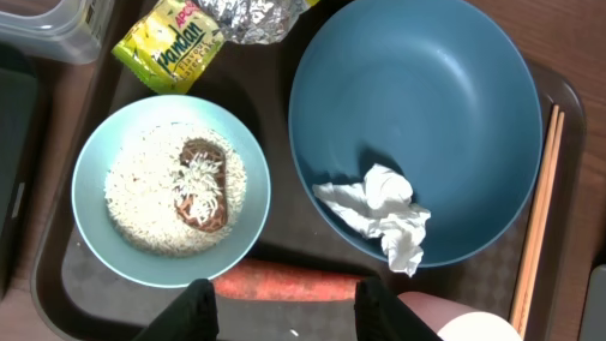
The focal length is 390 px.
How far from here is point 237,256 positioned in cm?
25.2

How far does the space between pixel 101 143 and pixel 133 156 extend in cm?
2.7

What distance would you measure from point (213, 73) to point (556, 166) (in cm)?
31.5

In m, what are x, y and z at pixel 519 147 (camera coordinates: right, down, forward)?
(0.170, -0.019, 0.313)

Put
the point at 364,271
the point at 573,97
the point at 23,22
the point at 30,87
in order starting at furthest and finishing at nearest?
the point at 573,97
the point at 364,271
the point at 30,87
the point at 23,22

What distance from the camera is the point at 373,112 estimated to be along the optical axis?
1.055 ft

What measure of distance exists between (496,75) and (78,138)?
1.060 feet

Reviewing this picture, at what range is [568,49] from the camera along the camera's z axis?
0.38 metres

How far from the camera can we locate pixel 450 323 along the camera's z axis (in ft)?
0.80

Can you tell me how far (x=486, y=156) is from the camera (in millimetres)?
330

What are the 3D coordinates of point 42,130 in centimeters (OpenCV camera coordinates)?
(-18.1, -2.8, 26.0)

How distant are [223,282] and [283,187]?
0.277ft

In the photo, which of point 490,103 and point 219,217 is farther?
point 490,103

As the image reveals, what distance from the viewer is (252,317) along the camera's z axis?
0.30m

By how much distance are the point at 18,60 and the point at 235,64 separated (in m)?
0.15

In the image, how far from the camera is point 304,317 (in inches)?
12.10

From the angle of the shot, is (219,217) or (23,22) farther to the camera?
(219,217)

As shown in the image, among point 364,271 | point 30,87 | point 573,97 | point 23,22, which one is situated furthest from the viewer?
point 573,97

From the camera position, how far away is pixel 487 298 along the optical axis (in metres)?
0.35

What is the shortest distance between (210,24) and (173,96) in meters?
0.07

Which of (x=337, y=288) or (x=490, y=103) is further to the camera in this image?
(x=490, y=103)

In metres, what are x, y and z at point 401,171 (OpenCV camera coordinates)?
(0.081, 0.000, 0.327)

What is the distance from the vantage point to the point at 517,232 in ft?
1.18
